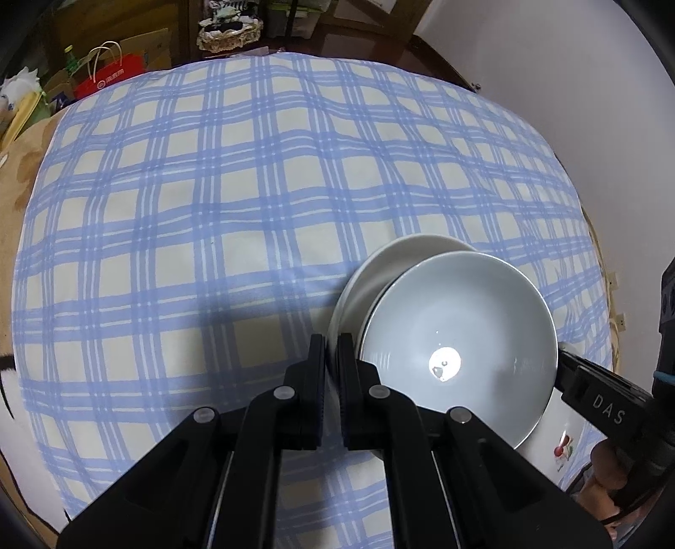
Does the surface at <452, 302> appear closer to the camera than the surface at <412, 127> in this picture? Reply YES or NO.
YES
how far away is the surface at <163, 211> from the camera in this shot
[inches]
about 6.2 inches
the depth at the surface at <400, 164>, in inches?
about 8.5 inches
Tell me the distance from the viewpoint to the surface at <211, 200>. [inches]
about 6.6 inches
